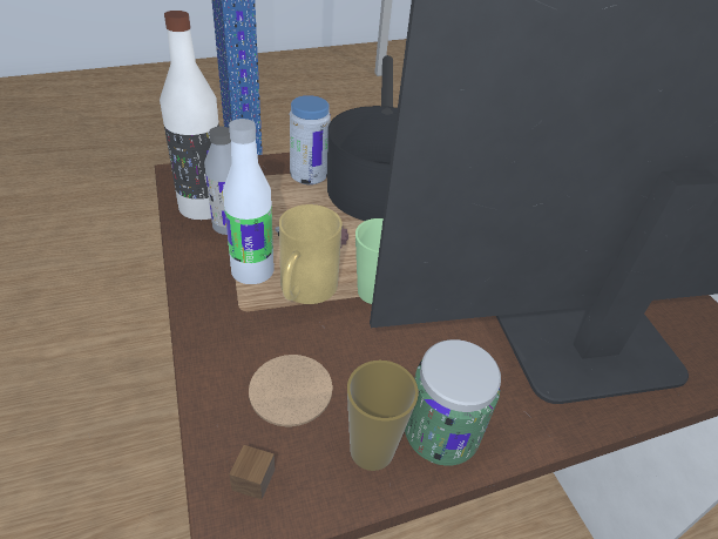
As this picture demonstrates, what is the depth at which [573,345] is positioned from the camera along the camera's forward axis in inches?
27.90

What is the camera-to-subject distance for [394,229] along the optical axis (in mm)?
518

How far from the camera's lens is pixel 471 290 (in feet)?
1.970

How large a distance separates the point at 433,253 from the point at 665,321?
1.444 ft

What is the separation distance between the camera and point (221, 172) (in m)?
0.762

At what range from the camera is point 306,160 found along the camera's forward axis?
91.4cm

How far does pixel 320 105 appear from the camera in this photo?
34.58 inches

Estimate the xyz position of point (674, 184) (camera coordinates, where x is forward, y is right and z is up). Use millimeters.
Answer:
(514, 309, 83)

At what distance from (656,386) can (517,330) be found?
0.181m

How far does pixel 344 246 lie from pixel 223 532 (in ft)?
1.443

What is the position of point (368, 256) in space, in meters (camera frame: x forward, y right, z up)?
(0.685, 0.013, 0.017)

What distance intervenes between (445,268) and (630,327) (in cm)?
27.6

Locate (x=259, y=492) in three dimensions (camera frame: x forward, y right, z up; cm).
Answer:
(53.5, -9.6, -21.7)

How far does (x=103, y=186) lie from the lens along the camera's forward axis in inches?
92.84

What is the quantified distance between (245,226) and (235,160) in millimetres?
88

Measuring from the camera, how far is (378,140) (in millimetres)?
995

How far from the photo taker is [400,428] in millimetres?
515

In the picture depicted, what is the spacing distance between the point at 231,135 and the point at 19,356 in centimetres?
144.4
